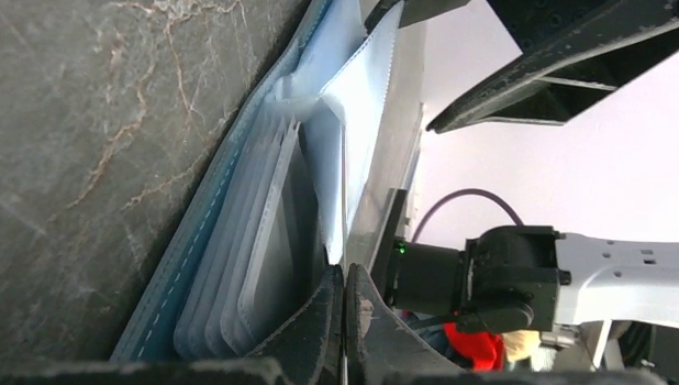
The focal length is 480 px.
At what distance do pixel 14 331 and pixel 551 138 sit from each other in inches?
26.56

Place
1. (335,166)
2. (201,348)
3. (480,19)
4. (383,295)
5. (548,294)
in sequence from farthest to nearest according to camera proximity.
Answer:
(480,19) > (383,295) > (548,294) > (335,166) > (201,348)

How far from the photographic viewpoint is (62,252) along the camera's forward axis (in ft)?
0.22

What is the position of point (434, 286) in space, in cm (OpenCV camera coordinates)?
(8.1, 8.0, 40.1)

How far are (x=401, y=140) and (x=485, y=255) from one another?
14.2 centimetres

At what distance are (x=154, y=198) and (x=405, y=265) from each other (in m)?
0.34

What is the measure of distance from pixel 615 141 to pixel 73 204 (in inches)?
26.92

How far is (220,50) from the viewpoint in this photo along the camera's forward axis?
0.343ft

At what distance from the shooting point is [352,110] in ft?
0.52

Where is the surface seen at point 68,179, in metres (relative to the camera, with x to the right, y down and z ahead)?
(-0.038, -0.002, 0.068)

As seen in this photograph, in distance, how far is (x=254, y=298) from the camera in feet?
0.33

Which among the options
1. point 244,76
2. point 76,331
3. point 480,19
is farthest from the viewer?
point 480,19

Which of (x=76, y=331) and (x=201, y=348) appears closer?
(x=76, y=331)

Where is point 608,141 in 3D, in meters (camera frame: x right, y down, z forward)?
(0.356, -0.068, 0.621)

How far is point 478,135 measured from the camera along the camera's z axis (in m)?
0.67

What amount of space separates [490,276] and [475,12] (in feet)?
1.17

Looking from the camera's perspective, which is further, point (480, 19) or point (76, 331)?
point (480, 19)

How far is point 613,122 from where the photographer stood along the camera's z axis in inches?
23.91

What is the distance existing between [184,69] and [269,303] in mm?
54

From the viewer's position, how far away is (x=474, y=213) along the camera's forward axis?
731 millimetres

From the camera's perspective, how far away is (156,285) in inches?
3.54

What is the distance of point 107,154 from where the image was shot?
0.07 m

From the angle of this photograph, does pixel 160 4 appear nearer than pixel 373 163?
Yes
